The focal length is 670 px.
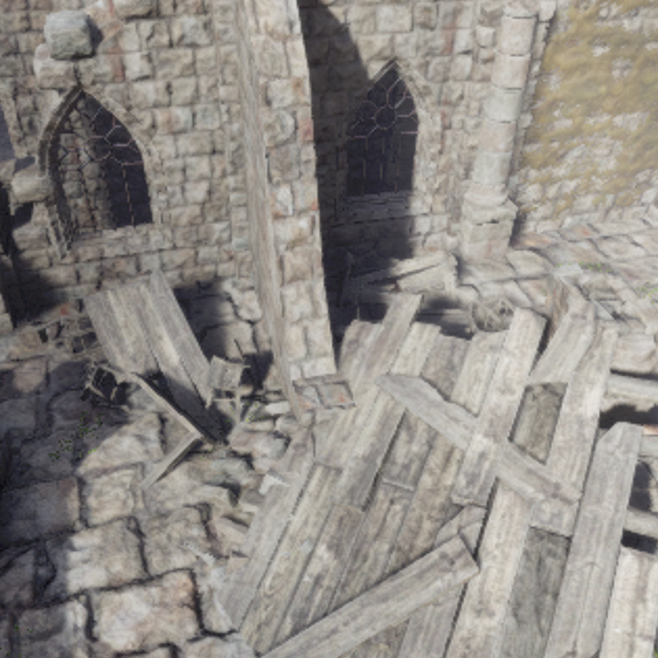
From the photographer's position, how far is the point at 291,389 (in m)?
10.3

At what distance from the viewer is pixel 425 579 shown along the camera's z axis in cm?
786

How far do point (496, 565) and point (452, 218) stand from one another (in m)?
8.10

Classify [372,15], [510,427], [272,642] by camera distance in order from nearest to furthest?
[272,642], [510,427], [372,15]

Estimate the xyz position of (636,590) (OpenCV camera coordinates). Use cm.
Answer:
(329, 279, 722)

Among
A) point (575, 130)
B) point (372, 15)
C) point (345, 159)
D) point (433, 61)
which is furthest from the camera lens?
point (575, 130)

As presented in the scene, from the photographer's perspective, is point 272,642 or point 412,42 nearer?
point 272,642

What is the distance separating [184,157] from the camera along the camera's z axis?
467 inches

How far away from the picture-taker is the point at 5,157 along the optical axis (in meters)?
17.8

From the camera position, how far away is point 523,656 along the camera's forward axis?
23.9 ft

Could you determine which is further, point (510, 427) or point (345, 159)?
point (345, 159)

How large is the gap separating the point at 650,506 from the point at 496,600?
3.53 metres

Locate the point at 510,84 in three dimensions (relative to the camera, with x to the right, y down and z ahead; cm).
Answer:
(330, -446, 1208)

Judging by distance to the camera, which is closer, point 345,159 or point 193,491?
point 193,491

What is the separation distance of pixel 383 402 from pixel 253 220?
4215 millimetres

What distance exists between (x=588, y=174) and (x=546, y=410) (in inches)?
305

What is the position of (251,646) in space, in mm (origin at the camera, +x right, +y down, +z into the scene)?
(-939, 3841, 8180)

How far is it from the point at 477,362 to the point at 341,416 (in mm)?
2120

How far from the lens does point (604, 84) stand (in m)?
13.2

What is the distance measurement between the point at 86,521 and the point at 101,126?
927 cm

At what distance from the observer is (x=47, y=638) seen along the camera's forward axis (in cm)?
821

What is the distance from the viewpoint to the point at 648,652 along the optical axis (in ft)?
22.5

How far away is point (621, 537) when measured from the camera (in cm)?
848
